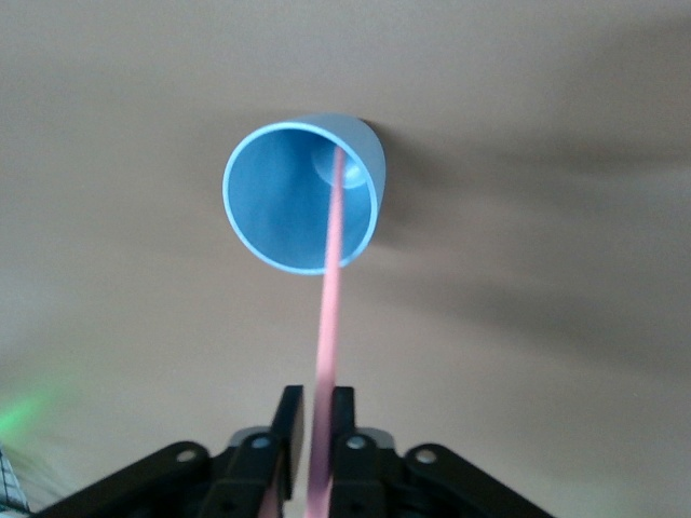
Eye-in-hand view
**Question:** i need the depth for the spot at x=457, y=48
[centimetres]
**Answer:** 25.2 centimetres

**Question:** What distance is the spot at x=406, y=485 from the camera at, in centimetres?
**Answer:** 10.7 centimetres

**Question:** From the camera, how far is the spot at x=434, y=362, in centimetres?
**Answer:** 36.2 centimetres

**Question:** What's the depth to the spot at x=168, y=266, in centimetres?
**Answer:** 38.0 centimetres

